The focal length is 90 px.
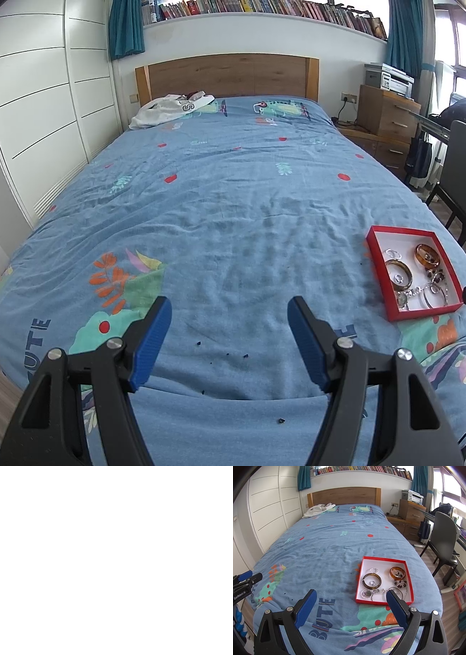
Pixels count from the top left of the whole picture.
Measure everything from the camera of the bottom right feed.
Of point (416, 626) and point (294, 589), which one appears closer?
point (416, 626)

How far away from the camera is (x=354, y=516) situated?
1066 mm

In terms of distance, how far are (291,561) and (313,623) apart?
38.5cm

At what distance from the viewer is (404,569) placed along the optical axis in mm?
355

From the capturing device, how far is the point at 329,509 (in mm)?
1304

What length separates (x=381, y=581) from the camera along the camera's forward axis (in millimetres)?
336

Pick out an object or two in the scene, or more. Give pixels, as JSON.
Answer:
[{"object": "thin silver hoop", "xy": [374, 570]}, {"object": "small silver ring", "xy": [372, 582]}, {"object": "silver chain", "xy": [380, 591]}, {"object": "amber bangle", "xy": [397, 573]}]

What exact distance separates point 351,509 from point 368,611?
57.10 inches

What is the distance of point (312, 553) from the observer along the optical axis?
19.03 inches

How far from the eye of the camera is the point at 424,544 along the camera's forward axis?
1.469m

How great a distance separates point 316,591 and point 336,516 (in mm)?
1071

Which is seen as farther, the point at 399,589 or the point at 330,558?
the point at 330,558

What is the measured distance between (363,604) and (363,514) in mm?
1225

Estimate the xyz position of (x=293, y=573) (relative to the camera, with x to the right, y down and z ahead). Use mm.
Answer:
(-301, 42, 391)

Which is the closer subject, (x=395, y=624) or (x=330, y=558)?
(x=395, y=624)

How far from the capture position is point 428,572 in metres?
0.357

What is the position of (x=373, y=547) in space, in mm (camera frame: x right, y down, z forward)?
(132, -108, 514)

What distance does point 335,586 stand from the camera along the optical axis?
0.335 metres
